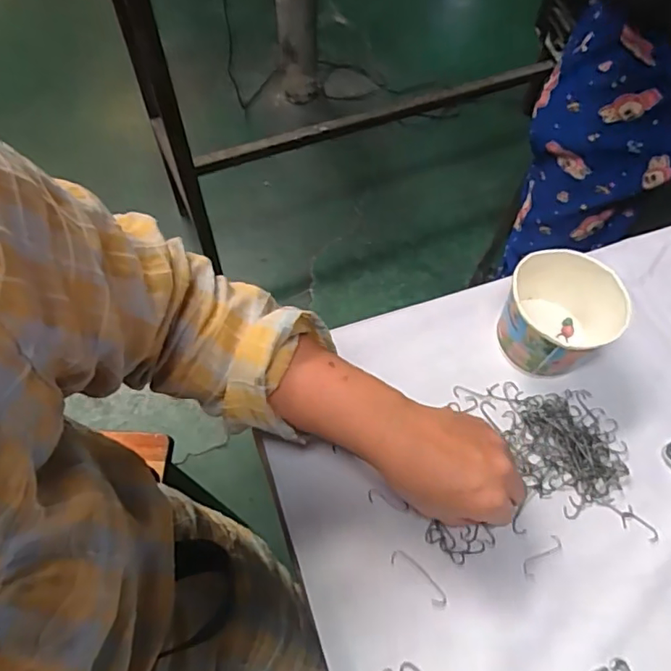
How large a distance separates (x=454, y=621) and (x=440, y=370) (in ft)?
0.65

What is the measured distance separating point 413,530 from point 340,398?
13.5cm

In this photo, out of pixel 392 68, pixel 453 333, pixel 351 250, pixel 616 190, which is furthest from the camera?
pixel 392 68

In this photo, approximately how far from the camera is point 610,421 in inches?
18.22

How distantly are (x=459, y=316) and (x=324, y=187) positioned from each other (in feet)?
4.08

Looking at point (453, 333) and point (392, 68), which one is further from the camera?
point (392, 68)

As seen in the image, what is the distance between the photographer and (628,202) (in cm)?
86.6

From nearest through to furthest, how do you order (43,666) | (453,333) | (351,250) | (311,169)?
(43,666) < (453,333) < (351,250) < (311,169)

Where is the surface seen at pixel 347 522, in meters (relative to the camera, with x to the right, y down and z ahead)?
(0.009, 0.143, 0.417)

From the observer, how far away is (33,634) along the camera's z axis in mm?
223

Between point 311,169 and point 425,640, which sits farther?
point 311,169

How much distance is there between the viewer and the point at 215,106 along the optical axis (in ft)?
5.98

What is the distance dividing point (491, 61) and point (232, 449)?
5.253 feet

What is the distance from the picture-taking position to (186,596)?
37.7 cm

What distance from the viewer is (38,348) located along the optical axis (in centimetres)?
21.7

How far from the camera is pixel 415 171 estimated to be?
66.39 inches

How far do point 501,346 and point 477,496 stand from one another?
0.17 m

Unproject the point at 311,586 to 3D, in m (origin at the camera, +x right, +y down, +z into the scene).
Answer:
(-0.018, 0.182, 0.393)

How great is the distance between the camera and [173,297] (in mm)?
330

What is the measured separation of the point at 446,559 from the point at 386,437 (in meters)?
0.12

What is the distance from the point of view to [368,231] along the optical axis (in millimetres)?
1543

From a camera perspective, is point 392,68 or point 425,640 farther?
point 392,68

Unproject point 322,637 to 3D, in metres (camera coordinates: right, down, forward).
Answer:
(-0.009, 0.210, 0.378)
